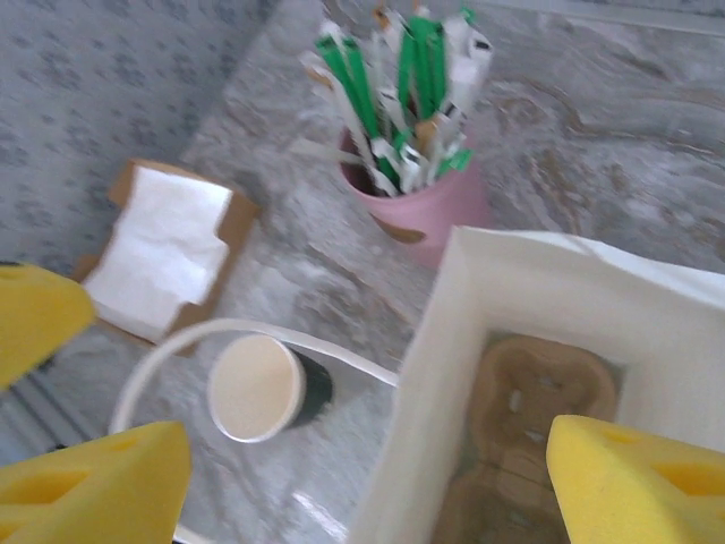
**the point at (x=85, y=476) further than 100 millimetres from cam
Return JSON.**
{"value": false}

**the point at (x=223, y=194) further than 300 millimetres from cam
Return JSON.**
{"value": true}

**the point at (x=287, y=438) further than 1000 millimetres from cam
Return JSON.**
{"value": false}

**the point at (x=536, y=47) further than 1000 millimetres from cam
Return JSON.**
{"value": false}

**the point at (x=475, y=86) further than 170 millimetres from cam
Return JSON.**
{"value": true}

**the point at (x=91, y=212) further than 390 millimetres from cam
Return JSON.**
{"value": true}

